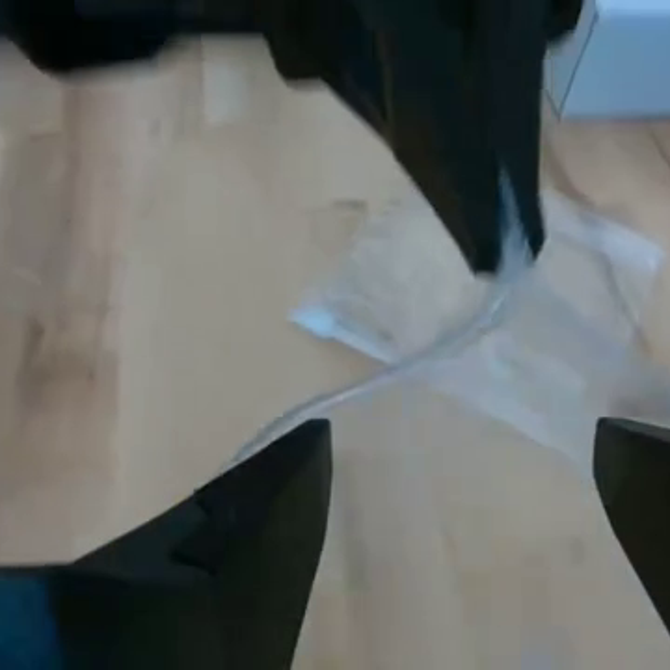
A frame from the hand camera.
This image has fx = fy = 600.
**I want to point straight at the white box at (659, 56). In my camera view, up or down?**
Up

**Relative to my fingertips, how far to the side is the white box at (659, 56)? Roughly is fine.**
Right 6 in

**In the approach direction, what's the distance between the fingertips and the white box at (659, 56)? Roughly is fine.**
13 in

